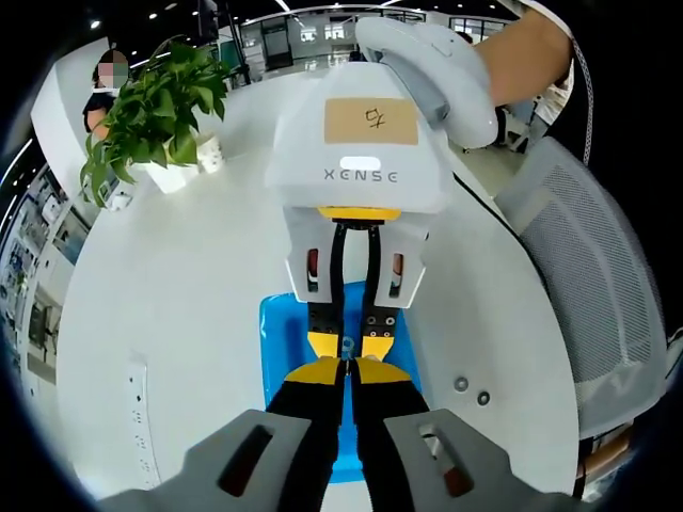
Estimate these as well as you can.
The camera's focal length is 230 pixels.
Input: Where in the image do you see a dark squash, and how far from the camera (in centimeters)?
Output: No dark squash in view, so I can't say.
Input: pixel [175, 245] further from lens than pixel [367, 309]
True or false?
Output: True
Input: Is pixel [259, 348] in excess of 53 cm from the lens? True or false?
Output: False
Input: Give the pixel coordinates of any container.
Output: [280, 341]
